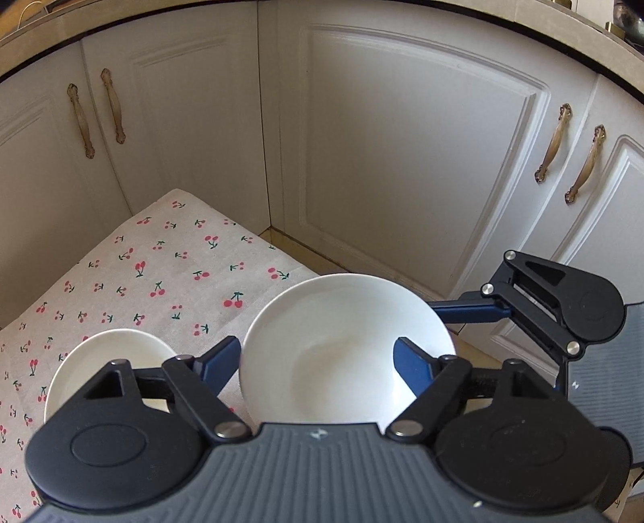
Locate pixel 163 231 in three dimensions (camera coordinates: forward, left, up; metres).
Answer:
(0.273, 0.158, 0.040)

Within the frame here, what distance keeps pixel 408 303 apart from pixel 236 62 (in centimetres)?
61.4

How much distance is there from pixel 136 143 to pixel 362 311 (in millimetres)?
511

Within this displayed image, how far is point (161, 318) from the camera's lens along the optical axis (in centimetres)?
21.3

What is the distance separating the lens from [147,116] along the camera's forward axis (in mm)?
424

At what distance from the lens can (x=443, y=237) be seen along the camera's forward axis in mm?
576

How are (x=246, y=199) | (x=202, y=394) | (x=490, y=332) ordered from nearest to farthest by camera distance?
(x=202, y=394)
(x=490, y=332)
(x=246, y=199)

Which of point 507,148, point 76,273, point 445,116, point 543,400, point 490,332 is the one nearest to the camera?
point 543,400

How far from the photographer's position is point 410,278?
0.712m

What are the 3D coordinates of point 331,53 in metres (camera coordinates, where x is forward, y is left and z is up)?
(0.453, -0.023, 0.404)

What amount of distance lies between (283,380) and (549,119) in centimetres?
47.8

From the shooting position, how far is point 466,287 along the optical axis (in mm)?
607

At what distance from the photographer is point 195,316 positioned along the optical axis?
0.216 meters

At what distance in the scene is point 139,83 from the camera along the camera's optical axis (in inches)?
14.62

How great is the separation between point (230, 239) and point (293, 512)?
0.256 m

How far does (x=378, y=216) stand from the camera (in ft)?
2.148

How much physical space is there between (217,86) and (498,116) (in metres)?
0.527

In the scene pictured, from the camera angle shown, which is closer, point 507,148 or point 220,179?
point 507,148

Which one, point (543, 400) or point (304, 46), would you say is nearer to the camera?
point (543, 400)

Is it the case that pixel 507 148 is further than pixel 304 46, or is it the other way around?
pixel 304 46

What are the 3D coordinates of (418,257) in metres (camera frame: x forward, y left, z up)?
(0.654, -0.224, 0.030)

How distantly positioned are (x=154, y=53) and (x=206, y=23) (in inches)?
4.75

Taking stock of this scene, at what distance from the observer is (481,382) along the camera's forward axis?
8.5 cm
